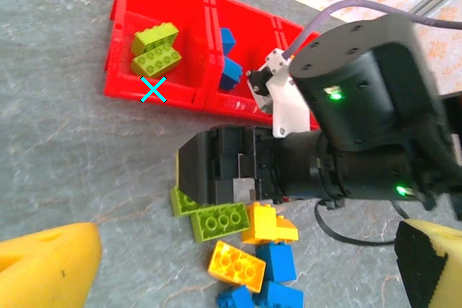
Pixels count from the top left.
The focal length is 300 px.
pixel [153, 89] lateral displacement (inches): left by 4.3
